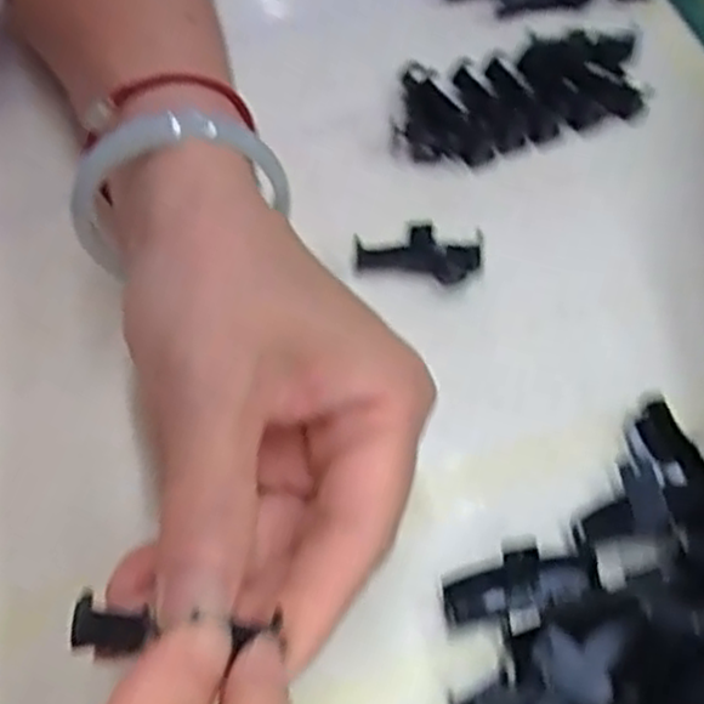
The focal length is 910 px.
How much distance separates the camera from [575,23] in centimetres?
35.4

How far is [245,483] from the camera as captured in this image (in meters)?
0.195

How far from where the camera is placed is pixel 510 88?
0.335 meters

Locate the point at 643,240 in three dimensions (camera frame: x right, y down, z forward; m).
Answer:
(0.097, -0.037, 0.299)

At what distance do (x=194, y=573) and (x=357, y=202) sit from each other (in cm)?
16.3

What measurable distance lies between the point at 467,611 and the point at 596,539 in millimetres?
39

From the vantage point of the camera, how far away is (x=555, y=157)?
0.324 meters

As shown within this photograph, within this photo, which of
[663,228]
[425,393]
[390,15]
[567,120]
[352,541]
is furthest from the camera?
[390,15]

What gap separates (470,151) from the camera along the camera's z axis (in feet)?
1.044

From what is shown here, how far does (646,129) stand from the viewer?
323 millimetres

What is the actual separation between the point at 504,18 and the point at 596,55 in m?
0.043

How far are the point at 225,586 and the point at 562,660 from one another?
0.076m

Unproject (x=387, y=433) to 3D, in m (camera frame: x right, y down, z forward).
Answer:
(0.008, 0.019, 0.205)

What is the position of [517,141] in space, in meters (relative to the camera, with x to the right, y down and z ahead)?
(0.059, -0.075, 0.322)

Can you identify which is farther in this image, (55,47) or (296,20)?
(296,20)

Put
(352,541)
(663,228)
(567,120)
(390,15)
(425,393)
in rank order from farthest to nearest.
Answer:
1. (390,15)
2. (567,120)
3. (663,228)
4. (425,393)
5. (352,541)

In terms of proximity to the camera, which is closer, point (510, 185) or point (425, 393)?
point (425, 393)

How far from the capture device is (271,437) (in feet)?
0.724

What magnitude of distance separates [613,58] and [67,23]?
0.661ft

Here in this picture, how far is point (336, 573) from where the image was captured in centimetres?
19.1

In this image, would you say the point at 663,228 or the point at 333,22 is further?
the point at 333,22

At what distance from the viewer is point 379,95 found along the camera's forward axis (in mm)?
344

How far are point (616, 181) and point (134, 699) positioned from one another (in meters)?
0.241
